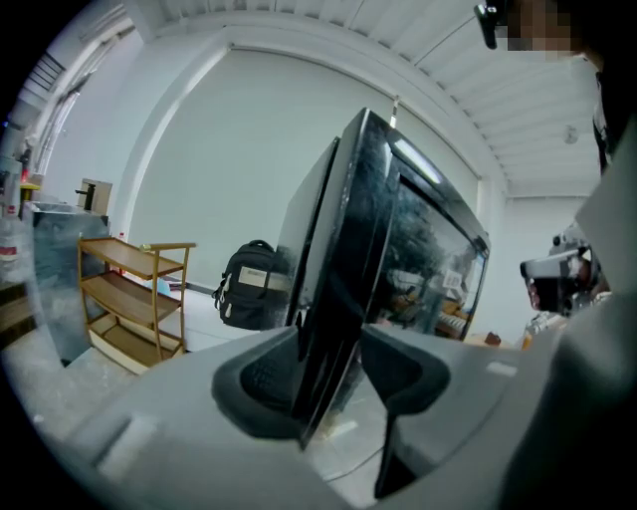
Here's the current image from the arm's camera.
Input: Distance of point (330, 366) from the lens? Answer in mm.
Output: approx. 89 millimetres
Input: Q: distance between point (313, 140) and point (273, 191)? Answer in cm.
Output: approx. 53.9 centimetres
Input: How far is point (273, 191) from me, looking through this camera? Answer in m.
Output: approx. 0.997 metres
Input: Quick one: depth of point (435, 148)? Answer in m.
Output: approx. 1.399 metres
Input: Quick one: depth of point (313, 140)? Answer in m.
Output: approx. 1.037 metres
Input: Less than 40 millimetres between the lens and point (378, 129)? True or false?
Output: false
